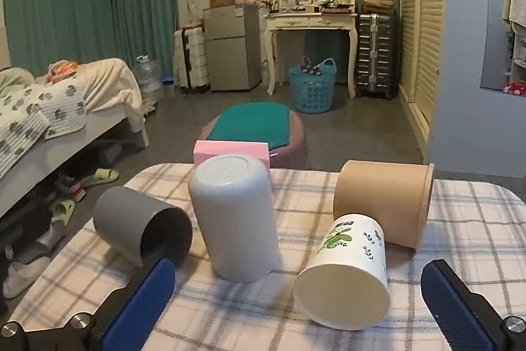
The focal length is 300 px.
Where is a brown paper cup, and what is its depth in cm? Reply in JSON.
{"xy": [391, 193], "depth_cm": 25.3}
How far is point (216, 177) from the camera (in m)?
0.22
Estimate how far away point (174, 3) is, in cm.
267.8
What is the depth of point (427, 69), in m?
1.52
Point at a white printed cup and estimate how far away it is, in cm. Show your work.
Position in the image: (340, 289)
Endpoints: (296, 277), (386, 269)
Span in the image = √((386 − 296)² + (277 − 269)²) = 90 px
Actual span ≈ 6.3 cm
Depth = focal length × actual span ÷ span in the image = 300 × 6.3 ÷ 90 = 21.0 cm
